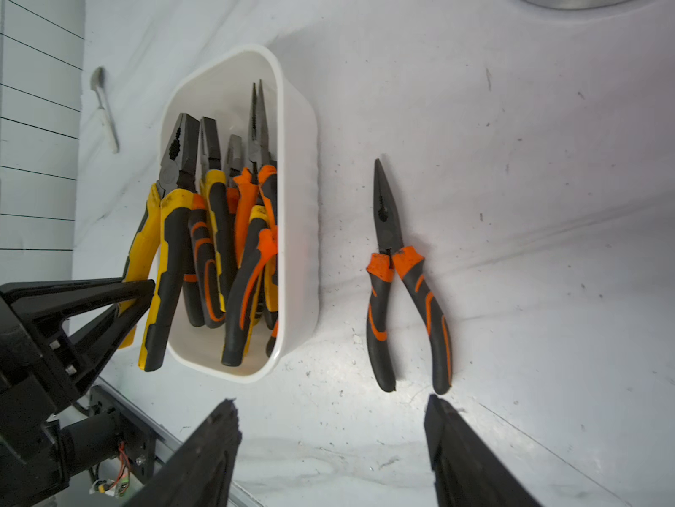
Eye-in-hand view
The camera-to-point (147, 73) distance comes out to 17 inches.
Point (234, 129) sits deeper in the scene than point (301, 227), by 3 inches.
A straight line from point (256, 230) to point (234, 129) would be 5 inches long.
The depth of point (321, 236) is 10 inches.
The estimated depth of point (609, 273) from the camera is 6 inches.
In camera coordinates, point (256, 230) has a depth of 9 inches.
